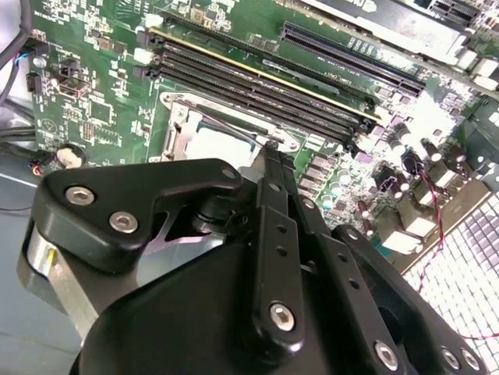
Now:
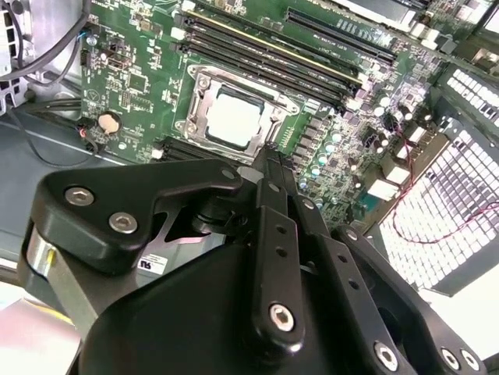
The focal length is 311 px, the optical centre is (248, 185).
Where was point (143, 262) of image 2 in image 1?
hidden
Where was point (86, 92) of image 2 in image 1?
[41, 122]
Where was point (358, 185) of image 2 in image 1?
[370, 232]
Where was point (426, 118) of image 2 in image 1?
[459, 159]
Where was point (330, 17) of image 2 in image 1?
[339, 36]
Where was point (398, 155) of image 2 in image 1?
[421, 201]
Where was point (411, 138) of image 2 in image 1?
[438, 183]
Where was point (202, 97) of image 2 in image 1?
[179, 130]
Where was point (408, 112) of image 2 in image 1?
[434, 150]
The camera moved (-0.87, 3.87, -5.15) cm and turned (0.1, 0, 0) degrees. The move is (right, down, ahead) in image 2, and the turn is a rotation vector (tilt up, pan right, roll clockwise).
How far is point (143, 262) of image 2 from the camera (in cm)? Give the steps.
In image 1: hidden, so can't triangulate
Depth ≈ 24.9 cm
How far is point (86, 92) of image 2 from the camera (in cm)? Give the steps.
In image 1: (41, 122)
Lens distortion: small
Corrected for the turn = (41, 122) rotated by (-0.1, 0, 0) degrees = (41, 123)
Parallax in x = 41 - 86 = -45 px
Pixels from centre = 41 - 248 = -207 px
Depth = (focal length × move right - pixels from centre × move ahead) / parallax = (311 × (-0.87) - (-207) × (-5.15)) / (-45) = (-270.57 - 1066.05) / (-45) = -1336.62 / (-45) = 29.7 cm
